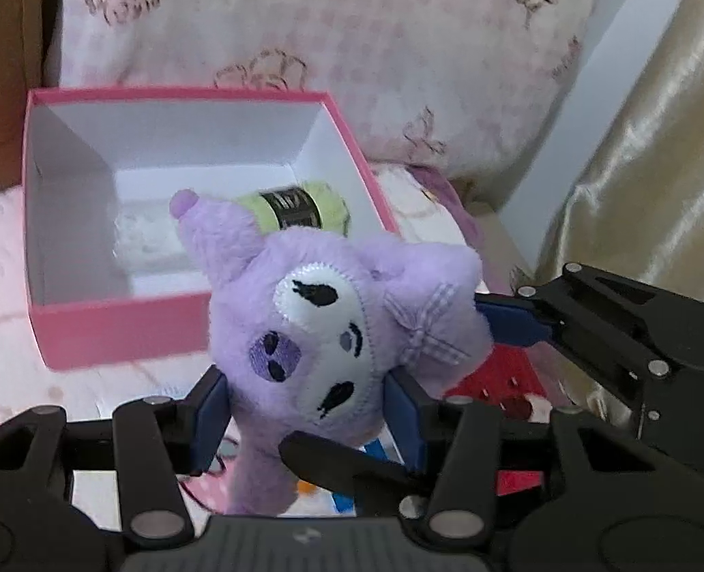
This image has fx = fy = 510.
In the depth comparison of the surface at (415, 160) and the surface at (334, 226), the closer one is the surface at (334, 226).
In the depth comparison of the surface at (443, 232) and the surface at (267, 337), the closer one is the surface at (267, 337).
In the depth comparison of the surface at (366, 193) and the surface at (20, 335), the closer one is the surface at (20, 335).
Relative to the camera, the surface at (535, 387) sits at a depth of 525 mm.
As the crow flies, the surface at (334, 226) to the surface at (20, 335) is 284 mm.
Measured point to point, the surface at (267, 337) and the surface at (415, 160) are 512 mm apart.
